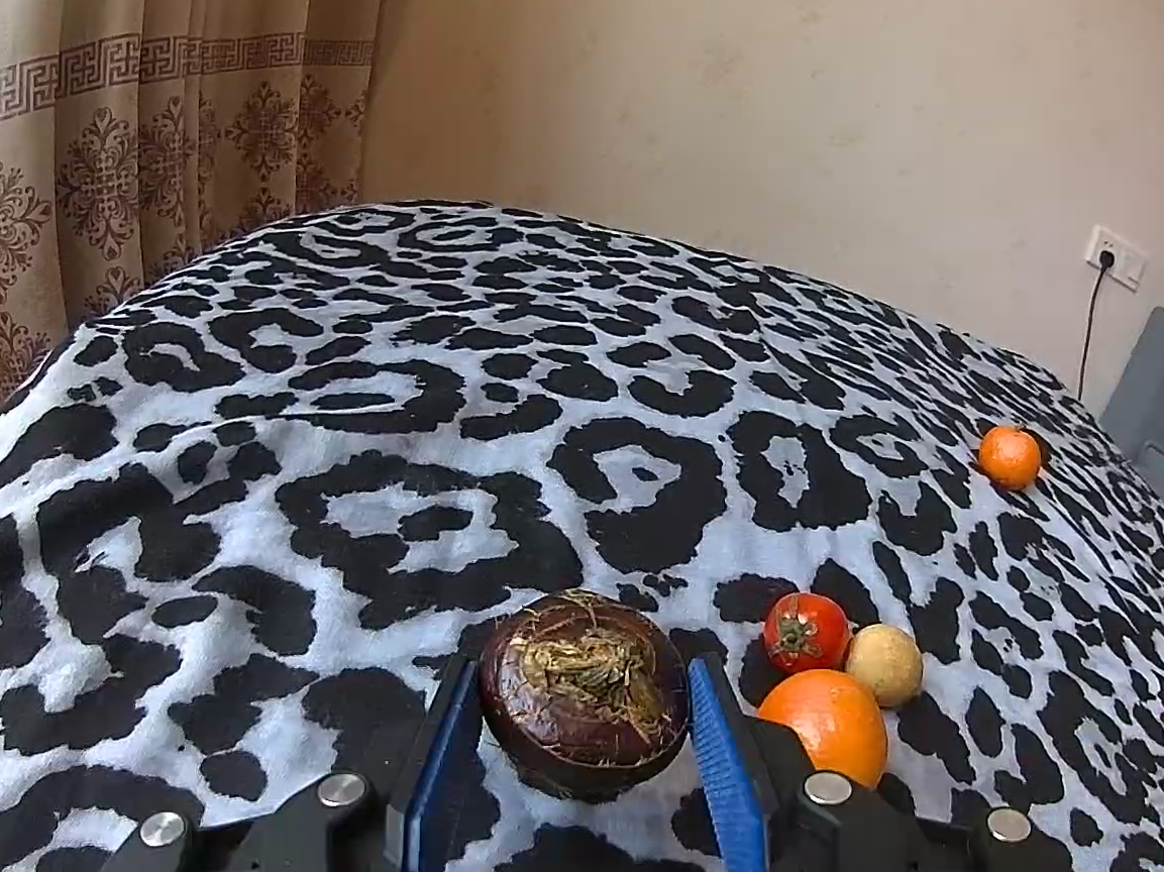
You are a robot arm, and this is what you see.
Looking from the camera, on which side of the small orange at <1008, 453> would you find the dark brown fruit at <582, 685>, left or right?
(1) left (2) right
1
If the image were flipped so that up becomes down, which side of the dark brown fruit at <582, 685> would the tomato at <806, 627> be on, right or left?
(1) right (2) left
1
If the small orange at <1008, 453> were nudged slightly leftward in the image, would it get farther sideways from the tomato at <806, 627>?
(1) no (2) yes
1
If this scene were split into depth-ordered layers for compositing, would the layer for the tomato at <806, 627> sit below the layer for the dark brown fruit at <582, 685>?
(1) no (2) yes
2
